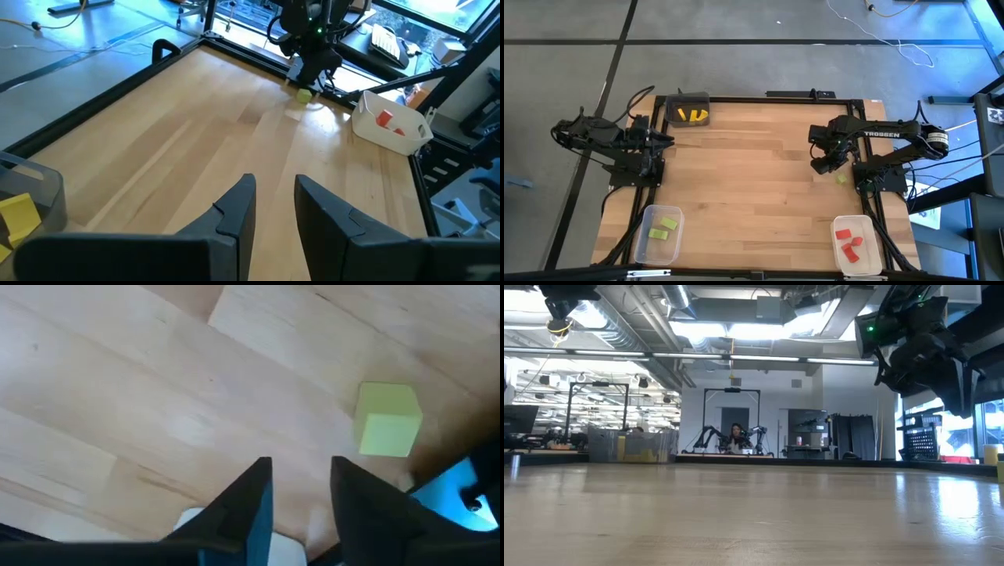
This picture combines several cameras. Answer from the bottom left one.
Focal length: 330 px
Right now, the light green block at [389, 418] is 6.7 cm from the gripper tips.
